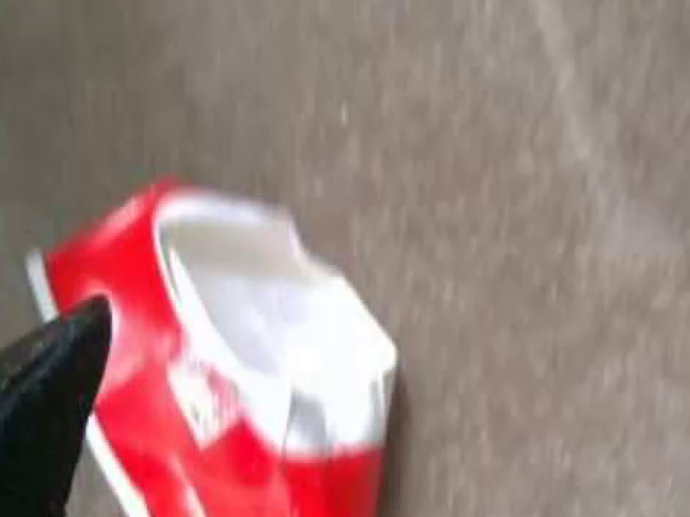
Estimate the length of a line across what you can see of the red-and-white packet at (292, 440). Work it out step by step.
True span ~ 10.3 cm
Edge pixels: (126, 516), (390, 397)
Span in pixels = sqrt((390 - 126)**2 + (516 - 397)**2) = 290 px
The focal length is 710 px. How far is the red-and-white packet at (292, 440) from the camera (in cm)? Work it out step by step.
Distance = focal length * true span / span in pixels = 710 * 10.3 / 290 = 25.2 cm
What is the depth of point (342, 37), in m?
0.346
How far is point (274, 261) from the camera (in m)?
0.281
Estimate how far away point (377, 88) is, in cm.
33.8
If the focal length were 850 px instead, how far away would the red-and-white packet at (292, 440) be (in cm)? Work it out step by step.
Distance = focal length * true span / span in pixels = 850 * 10.3 / 290 = 30.2 cm
